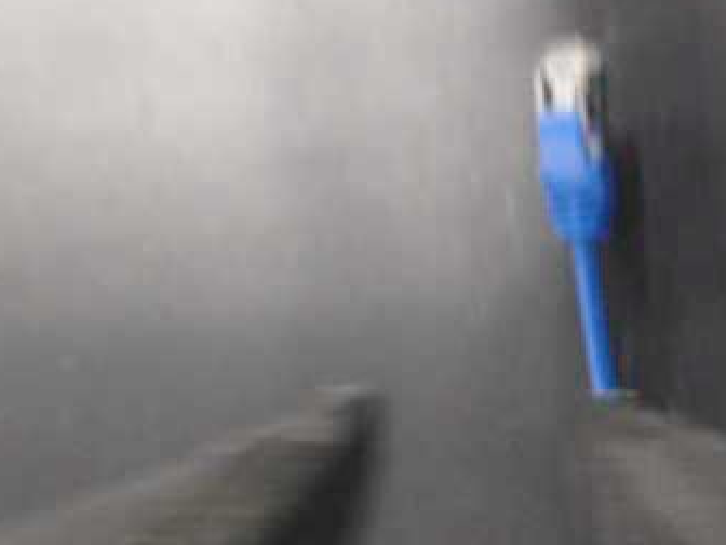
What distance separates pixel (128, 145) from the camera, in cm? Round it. 30 centimeters.
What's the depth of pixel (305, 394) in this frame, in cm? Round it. 27 centimeters.
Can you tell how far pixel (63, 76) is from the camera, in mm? 308 millimeters.
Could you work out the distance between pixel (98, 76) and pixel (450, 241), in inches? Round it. 3 inches.
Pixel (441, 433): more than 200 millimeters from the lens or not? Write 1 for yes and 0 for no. 1
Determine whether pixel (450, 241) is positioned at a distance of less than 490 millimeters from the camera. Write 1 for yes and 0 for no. 1
